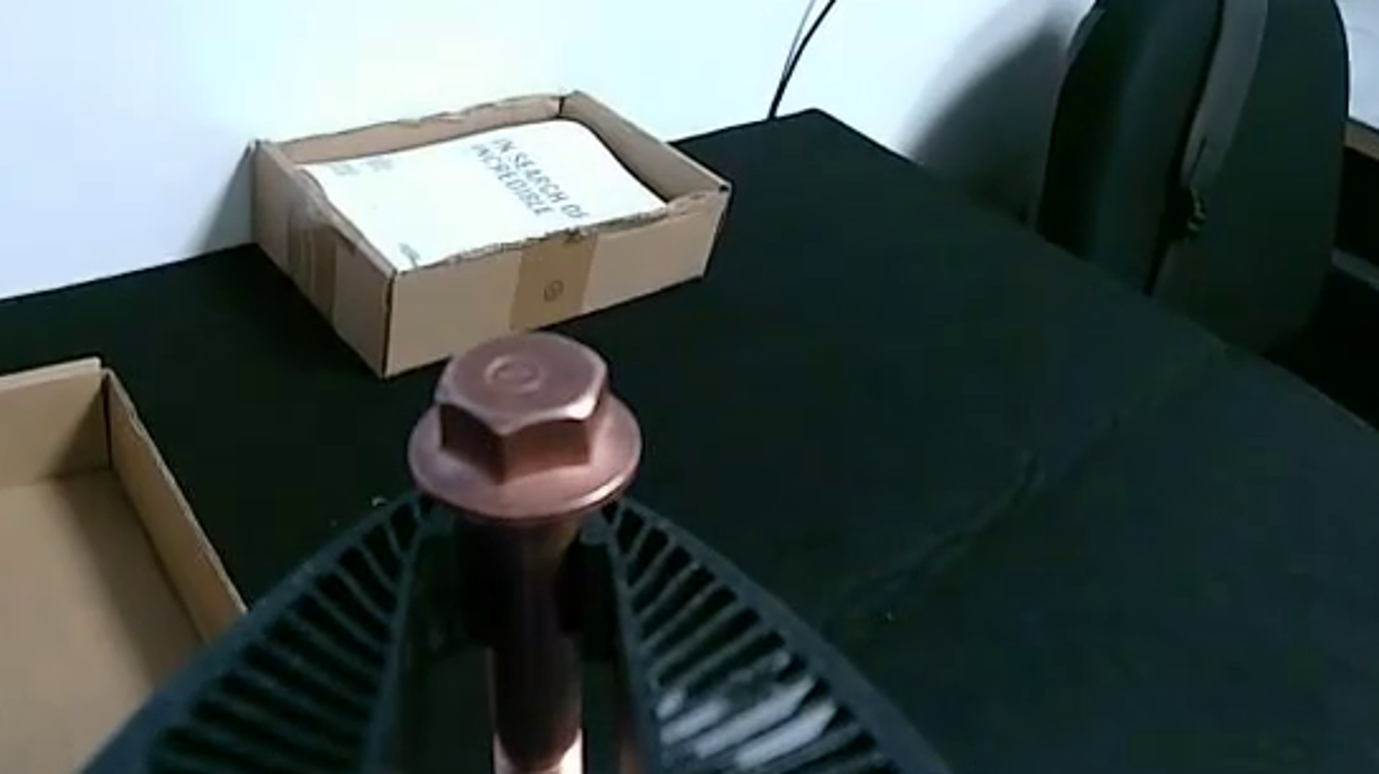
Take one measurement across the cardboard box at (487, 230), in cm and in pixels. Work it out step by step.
True size ≈ 20.6 cm
Edges: (281, 266), (728, 190)
Size in the image = √((728 - 281)² + (266 - 190)²) = 453 px
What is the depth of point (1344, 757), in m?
0.404
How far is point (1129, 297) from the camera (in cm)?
65.7
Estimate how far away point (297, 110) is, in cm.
48.3
